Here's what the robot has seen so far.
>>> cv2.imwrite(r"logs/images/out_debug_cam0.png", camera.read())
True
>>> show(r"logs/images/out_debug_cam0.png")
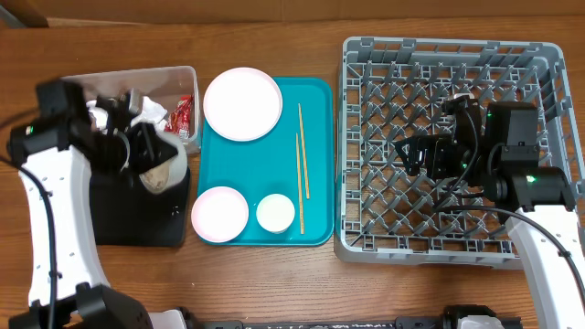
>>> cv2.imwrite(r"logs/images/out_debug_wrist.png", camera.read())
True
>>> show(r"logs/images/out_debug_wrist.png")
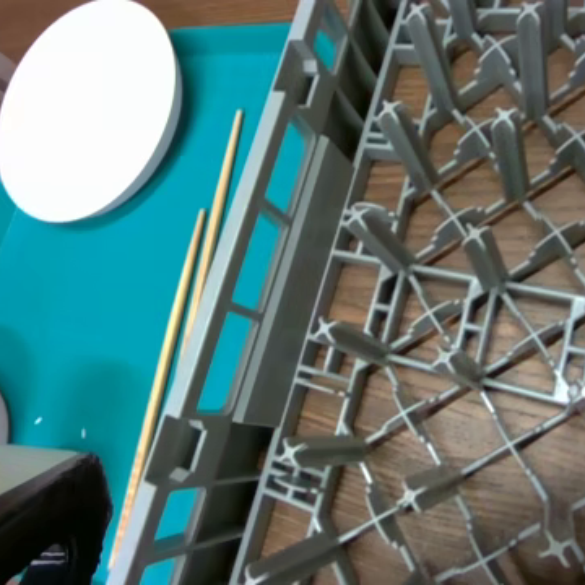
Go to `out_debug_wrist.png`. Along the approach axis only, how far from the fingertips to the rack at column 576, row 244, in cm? approx. 18.8 cm
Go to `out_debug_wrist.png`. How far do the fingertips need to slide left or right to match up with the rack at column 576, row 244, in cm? right 11.2 cm
